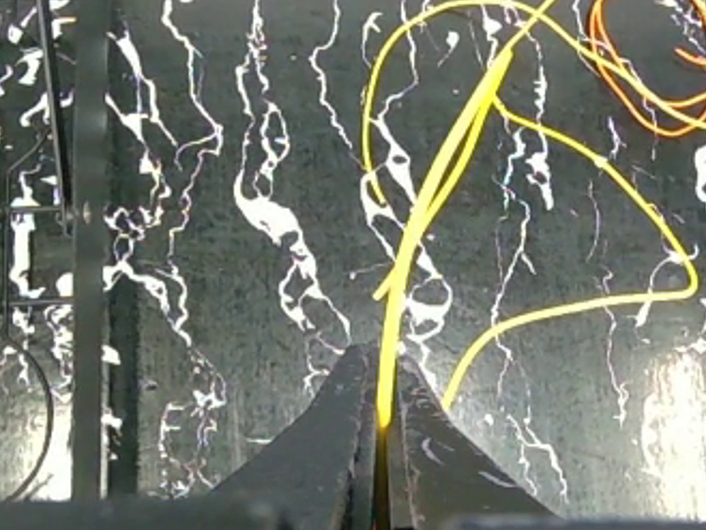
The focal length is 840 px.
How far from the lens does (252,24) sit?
37.7 centimetres

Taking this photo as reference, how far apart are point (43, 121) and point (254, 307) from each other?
0.385 feet

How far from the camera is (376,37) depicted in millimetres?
385

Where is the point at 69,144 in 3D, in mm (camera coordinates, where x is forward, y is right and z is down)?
(356, -118, -50)

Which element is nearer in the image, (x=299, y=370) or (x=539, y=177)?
(x=299, y=370)

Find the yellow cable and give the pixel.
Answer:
(451,151)

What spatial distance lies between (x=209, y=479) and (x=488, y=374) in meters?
0.29

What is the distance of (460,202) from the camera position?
1.239 feet

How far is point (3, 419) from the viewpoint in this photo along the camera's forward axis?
1.096 ft

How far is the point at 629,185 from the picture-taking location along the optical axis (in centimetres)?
39.1

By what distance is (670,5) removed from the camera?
1.352 feet

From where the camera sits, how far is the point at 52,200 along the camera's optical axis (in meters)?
0.35

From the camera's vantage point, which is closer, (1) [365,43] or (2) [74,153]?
(2) [74,153]

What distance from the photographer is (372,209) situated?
1.216ft

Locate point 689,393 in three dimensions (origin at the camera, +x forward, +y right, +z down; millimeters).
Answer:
(377, 156, 59)

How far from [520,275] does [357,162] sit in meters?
0.09

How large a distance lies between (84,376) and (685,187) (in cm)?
28.5
